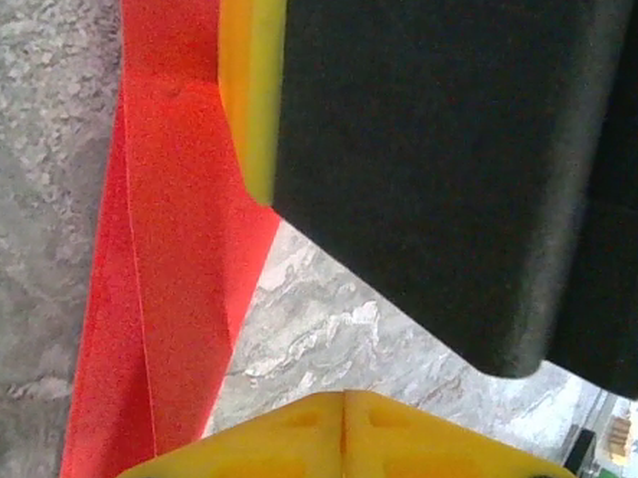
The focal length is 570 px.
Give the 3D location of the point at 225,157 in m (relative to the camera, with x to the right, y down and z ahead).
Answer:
(-0.018, -0.016, 0.107)

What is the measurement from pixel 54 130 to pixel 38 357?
0.116 ft

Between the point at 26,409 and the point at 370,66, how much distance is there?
0.075 metres

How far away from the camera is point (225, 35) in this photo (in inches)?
3.29

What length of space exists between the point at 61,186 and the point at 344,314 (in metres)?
0.088

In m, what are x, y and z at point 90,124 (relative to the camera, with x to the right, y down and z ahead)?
(-0.036, -0.018, 0.088)

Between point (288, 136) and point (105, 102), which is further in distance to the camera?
point (105, 102)

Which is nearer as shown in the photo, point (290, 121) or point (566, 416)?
point (290, 121)

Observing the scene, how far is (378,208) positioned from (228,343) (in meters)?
0.070

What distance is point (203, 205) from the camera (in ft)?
0.350

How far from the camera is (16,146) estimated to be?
0.265ft

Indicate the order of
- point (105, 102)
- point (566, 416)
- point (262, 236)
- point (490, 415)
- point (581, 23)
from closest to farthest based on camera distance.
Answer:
point (581, 23) < point (105, 102) < point (262, 236) < point (490, 415) < point (566, 416)

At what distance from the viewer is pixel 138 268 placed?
10.0cm

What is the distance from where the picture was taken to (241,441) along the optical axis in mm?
74

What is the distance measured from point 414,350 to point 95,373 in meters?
0.119

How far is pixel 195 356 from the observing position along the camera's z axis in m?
0.114

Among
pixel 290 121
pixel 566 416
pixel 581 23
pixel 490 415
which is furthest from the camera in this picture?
pixel 566 416

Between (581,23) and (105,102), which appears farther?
(105,102)

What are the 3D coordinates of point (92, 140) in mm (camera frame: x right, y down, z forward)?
(-36, -16, 89)

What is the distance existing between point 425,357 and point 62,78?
15.5 centimetres

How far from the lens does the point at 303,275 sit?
138 millimetres

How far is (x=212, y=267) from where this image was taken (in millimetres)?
112

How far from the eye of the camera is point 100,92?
8.9 centimetres
